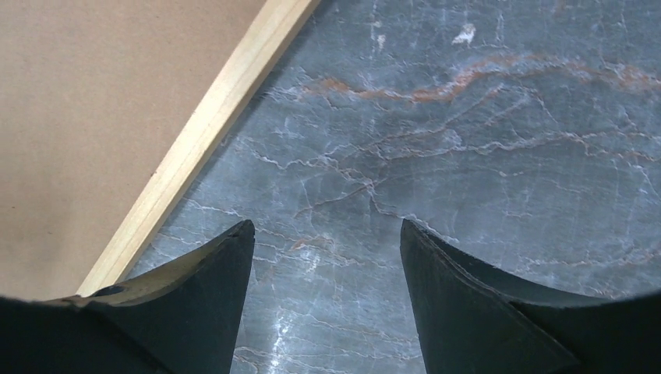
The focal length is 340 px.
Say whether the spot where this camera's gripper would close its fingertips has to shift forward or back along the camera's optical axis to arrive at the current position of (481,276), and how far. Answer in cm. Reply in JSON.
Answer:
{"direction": "back", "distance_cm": 6.6}

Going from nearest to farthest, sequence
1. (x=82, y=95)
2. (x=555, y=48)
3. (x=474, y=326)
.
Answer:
(x=474, y=326) < (x=555, y=48) < (x=82, y=95)

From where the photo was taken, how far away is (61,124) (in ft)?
0.601

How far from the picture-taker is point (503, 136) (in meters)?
0.165

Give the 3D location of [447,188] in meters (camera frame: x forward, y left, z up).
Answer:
(0.175, -0.061, 0.000)

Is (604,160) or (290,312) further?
(290,312)

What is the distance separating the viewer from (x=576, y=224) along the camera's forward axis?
17.5 cm

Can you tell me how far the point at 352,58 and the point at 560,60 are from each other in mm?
95

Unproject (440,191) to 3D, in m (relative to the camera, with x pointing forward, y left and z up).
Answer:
(0.176, -0.059, -0.001)

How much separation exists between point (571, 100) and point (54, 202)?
28.5 cm

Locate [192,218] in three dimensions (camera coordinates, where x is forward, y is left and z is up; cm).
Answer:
(19.4, 7.8, -1.7)

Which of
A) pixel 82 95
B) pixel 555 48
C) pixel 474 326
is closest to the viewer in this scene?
pixel 474 326

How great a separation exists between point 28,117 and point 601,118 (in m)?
0.296

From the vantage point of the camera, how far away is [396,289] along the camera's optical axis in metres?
0.195

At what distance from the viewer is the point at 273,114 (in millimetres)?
172

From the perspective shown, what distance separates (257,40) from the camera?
0.519ft

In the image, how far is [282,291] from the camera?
0.665 feet

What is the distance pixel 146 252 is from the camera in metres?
0.203

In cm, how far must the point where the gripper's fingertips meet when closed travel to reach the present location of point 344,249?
4.6

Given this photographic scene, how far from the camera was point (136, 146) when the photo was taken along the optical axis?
0.601ft

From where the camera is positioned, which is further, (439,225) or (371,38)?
(439,225)

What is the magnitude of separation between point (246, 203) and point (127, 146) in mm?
72

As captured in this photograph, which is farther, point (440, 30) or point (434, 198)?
point (434, 198)

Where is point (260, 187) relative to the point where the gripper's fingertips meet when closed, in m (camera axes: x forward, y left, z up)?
(0.035, 0.036, 0.018)

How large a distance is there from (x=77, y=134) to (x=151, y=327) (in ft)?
0.552

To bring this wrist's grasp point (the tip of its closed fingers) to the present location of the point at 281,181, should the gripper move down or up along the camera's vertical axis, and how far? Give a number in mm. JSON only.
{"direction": "up", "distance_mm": 21}

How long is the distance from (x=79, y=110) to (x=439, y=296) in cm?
20.0
